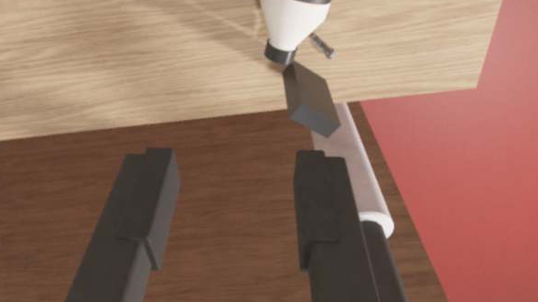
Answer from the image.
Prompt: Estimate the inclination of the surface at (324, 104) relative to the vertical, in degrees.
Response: approximately 0 deg

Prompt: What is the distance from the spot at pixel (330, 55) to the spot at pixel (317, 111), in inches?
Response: approximately 3 inches

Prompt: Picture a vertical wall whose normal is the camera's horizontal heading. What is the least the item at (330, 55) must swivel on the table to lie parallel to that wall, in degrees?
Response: approximately 45 deg

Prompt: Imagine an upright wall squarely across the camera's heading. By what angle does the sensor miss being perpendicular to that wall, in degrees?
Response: approximately 41 deg

